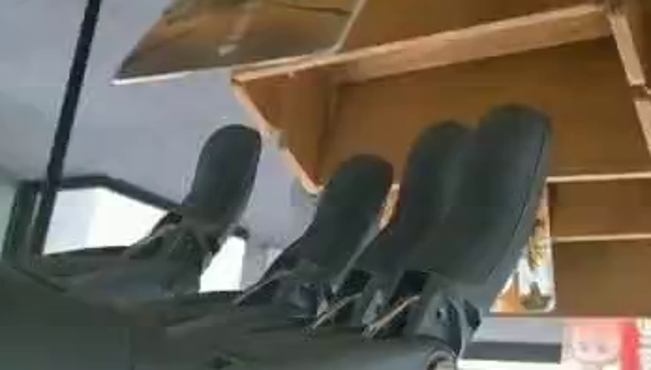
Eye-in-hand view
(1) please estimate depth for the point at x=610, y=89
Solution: about 211 mm
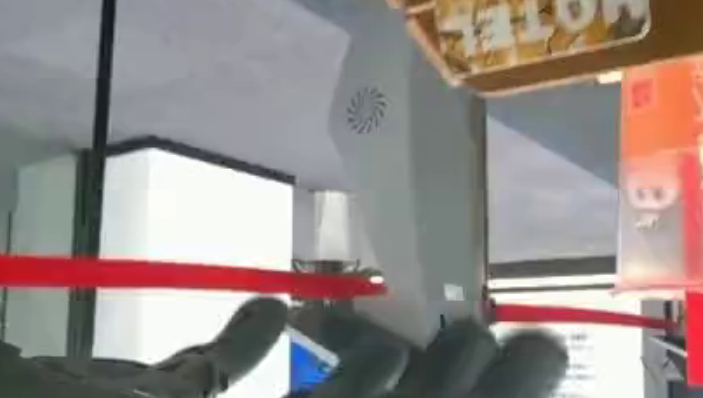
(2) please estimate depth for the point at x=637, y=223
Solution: about 450 mm
